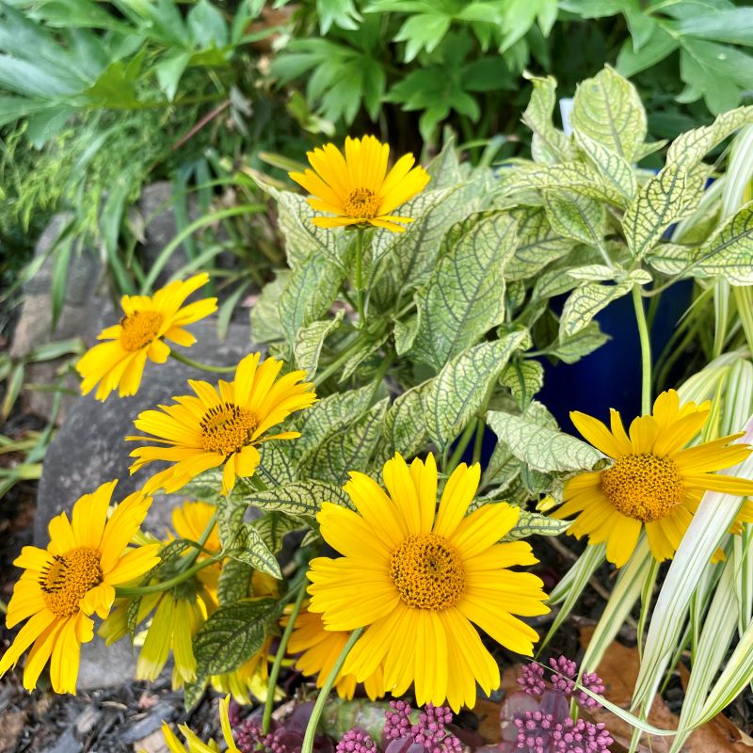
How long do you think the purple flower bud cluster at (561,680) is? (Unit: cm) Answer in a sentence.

The span of the purple flower bud cluster at (561,680) along its longest direction is 3 cm.

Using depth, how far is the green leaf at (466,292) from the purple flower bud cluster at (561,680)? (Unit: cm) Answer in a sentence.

The actual distance between the green leaf at (466,292) and the purple flower bud cluster at (561,680) is close to 14 cm.

